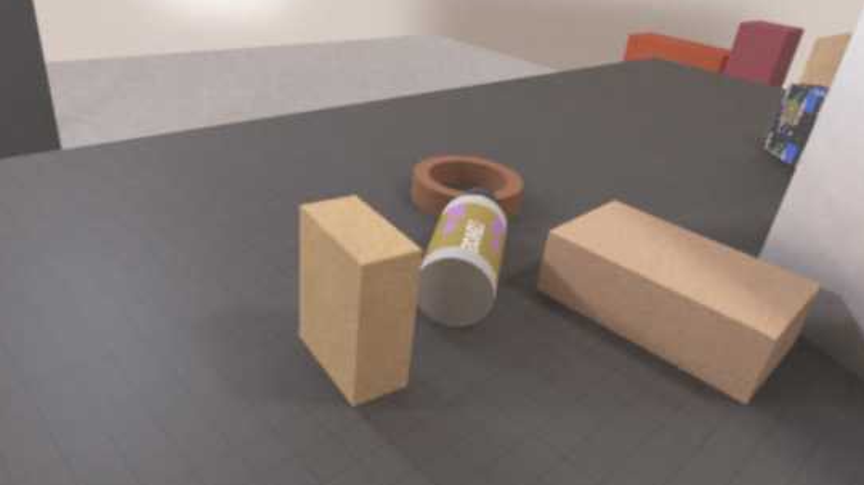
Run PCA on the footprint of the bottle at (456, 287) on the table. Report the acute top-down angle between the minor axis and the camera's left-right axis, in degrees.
7°.

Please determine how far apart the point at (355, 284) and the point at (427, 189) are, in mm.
259 mm.

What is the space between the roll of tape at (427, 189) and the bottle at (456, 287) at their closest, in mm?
9 mm.

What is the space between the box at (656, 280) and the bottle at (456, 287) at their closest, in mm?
29 mm.

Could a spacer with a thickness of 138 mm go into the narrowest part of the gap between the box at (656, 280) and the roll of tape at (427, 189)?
No.

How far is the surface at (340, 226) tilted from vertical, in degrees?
90°.

